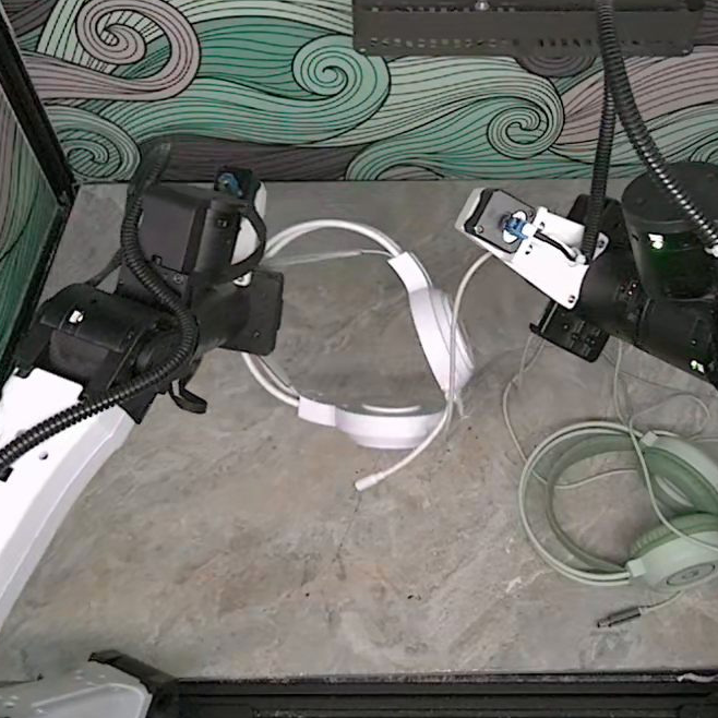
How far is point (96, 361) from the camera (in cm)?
45.9
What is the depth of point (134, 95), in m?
1.178
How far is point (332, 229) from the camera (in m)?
0.714
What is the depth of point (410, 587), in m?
0.851
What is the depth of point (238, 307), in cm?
62.2
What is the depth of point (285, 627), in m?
0.824
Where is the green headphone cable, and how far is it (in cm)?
(533, 474), 93.1 cm
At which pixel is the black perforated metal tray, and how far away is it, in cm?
(538, 4), 98.0 cm
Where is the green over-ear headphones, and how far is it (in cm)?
(685, 547), 78.6 cm
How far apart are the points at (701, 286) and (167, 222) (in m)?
0.331
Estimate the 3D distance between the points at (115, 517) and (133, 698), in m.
0.304
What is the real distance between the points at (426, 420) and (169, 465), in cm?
42.6
